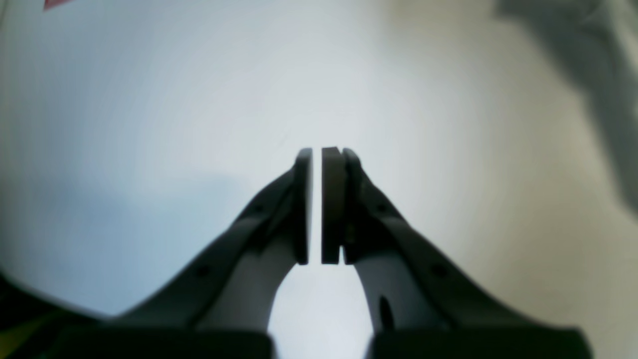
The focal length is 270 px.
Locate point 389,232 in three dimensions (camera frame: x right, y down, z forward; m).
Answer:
(0.018, 0.014, 0.075)

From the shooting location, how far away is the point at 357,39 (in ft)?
0.68

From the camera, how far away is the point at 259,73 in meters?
0.23

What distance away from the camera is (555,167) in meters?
0.17

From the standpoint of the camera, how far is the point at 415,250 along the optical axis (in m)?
0.07

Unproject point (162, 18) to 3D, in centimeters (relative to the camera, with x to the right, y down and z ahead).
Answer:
(-16.2, -16.4, 26.7)

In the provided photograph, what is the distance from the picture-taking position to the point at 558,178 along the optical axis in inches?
6.67

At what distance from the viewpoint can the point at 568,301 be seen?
16.8cm

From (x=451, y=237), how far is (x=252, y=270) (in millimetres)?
160

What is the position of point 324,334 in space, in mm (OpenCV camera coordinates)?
(0, 123, 218)

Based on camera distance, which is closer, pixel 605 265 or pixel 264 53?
pixel 605 265

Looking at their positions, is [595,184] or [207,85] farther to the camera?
[207,85]

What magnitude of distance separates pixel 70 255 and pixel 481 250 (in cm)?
43.1

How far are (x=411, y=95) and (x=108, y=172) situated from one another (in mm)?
318

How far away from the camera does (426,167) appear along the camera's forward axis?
0.636 feet

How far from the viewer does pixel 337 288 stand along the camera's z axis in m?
0.21

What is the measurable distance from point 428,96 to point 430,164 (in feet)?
0.16

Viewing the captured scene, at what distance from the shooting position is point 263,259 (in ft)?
0.26

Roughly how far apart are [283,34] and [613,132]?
0.24m

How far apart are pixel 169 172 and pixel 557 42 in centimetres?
32.4

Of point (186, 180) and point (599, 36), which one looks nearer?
point (599, 36)
